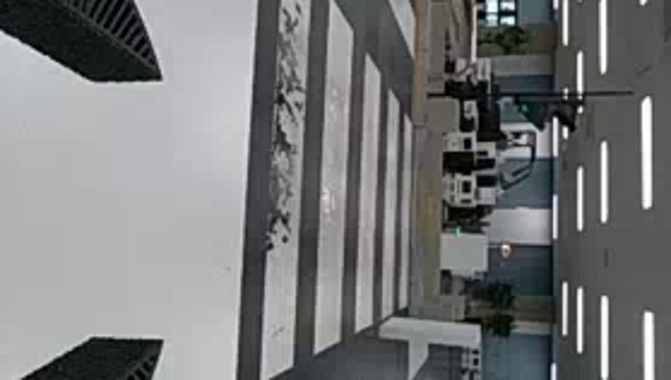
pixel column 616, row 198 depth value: 7.17 meters.
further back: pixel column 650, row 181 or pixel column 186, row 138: Pixel column 650, row 181.
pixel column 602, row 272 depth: 8.00 meters.
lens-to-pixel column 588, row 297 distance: 9.12 meters.
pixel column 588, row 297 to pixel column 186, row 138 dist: 9.97 meters.
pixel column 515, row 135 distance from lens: 11.35 meters.
